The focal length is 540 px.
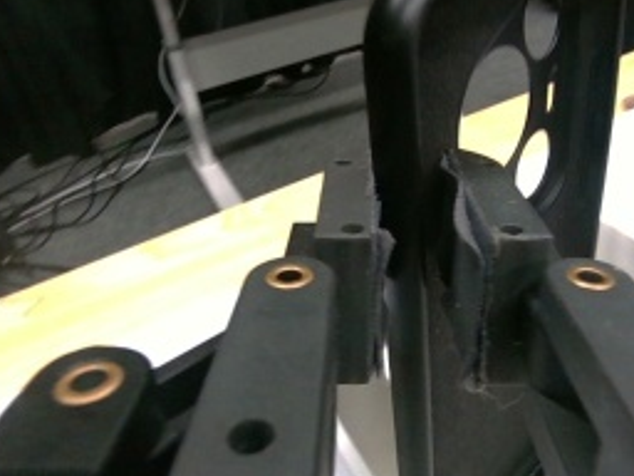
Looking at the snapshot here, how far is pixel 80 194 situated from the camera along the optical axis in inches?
66.91

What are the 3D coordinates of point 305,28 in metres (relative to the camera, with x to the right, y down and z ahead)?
(-0.032, -0.647, 1.650)

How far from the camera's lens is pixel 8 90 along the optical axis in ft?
5.608

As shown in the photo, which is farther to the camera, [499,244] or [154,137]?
[154,137]

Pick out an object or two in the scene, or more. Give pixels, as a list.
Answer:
- case [432,80]

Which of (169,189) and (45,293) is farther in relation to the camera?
(169,189)

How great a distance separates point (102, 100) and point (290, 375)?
78.82 inches

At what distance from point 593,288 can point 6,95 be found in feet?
6.454

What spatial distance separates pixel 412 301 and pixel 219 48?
1590 mm

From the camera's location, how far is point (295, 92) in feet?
6.737

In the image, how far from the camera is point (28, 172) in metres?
1.839

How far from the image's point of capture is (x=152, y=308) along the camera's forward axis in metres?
0.311

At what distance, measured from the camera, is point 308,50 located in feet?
5.564

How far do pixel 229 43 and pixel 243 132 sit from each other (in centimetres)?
34.8

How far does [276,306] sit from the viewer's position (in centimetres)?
7.0

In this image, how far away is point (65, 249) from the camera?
1.495 meters

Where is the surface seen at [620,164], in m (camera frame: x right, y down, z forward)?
(0.197, -0.047, 0.328)

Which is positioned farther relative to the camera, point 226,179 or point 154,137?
point 154,137
